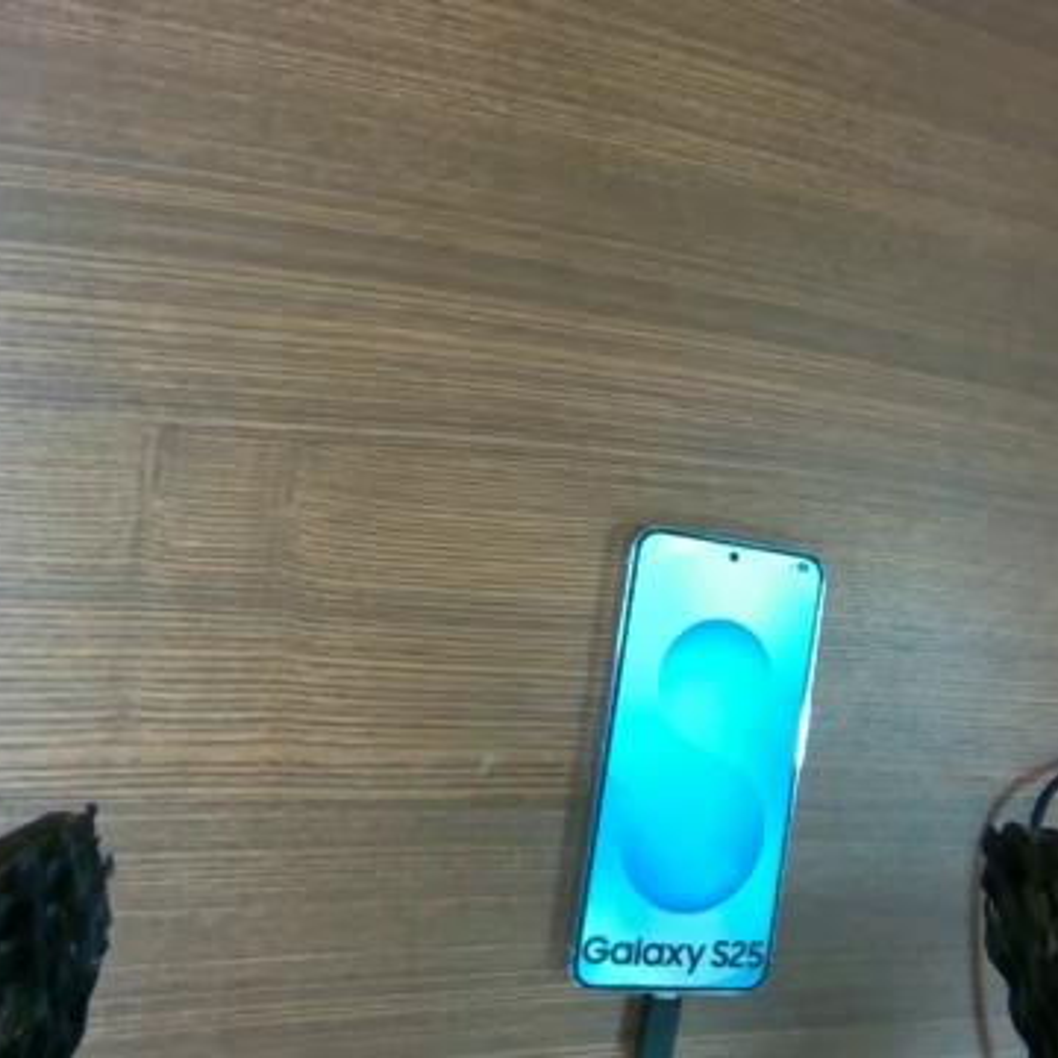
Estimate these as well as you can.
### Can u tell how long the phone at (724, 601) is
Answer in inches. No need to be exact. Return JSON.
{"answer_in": 6}

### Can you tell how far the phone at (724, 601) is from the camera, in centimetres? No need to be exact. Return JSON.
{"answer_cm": 31}

